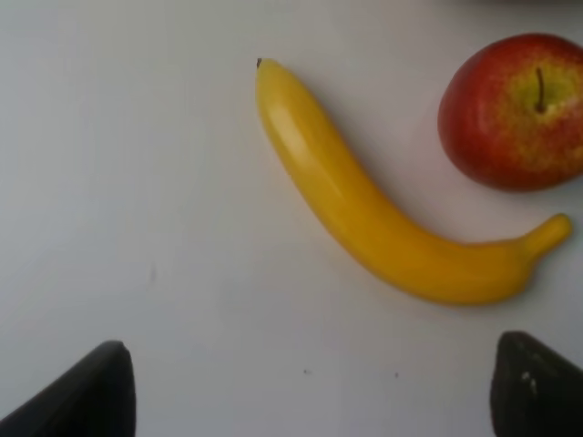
If we only count the gripper's forward direction, how far is the apple from the fingertips in centimetres? Answer in a sentence.
=> For the fingertips to be even with the apple, the arm must advance 15.4 centimeters.
If we only count the gripper's forward direction, how far is the banana from the fingertips in centimetres? Answer in a sentence.
=> For the fingertips to be even with the banana, the arm must advance 14.7 centimeters.
Would you say the apple is left or right of the gripper? Answer in a sentence.
=> The lateral correction needed for the apple is to the right.
